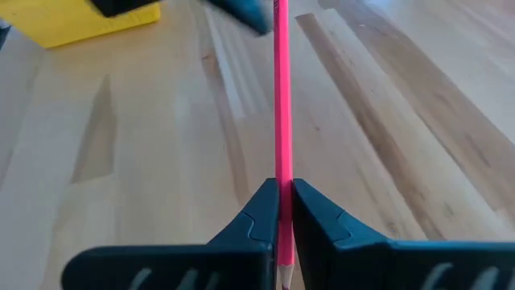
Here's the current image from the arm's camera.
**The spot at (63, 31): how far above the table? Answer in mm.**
Approximately 18 millimeters.

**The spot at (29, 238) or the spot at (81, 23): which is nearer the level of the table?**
The spot at (29, 238).

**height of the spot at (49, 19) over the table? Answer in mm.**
Approximately 33 millimeters.

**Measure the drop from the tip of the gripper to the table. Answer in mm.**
Approximately 55 millimeters.

